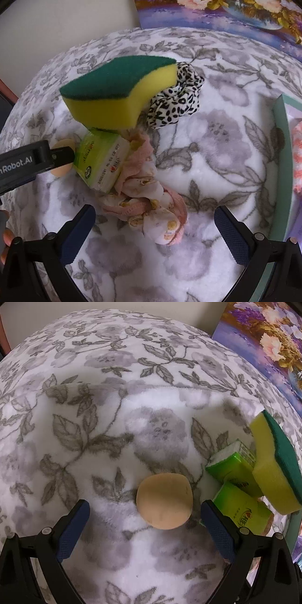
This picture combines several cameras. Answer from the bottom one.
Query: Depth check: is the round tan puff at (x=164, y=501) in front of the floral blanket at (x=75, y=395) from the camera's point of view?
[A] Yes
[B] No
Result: A
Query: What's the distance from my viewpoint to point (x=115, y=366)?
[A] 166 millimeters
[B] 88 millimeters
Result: A
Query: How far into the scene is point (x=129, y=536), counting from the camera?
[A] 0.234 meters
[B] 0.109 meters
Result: B
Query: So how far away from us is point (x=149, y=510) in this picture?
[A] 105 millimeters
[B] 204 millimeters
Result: A
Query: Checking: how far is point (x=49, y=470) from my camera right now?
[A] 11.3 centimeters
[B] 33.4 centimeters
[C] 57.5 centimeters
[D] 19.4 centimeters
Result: A
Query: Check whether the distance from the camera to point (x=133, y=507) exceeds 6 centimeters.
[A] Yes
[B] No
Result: A
